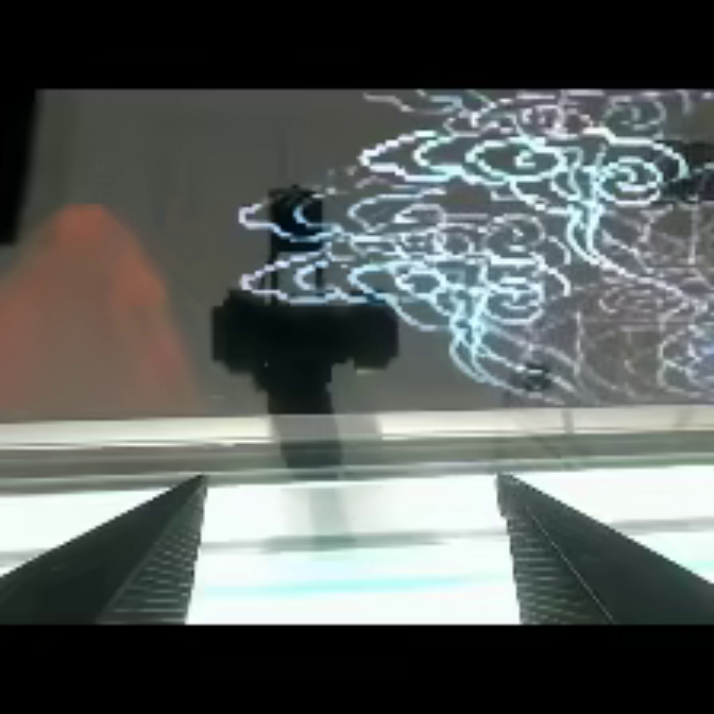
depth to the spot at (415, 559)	36.4 cm.
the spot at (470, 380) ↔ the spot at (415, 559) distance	8.9 cm.
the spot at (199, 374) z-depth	35.5 cm.
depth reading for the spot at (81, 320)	34.8 cm.
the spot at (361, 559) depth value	36.2 cm.
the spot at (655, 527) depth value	37.0 cm.
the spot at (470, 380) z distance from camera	36.1 cm.
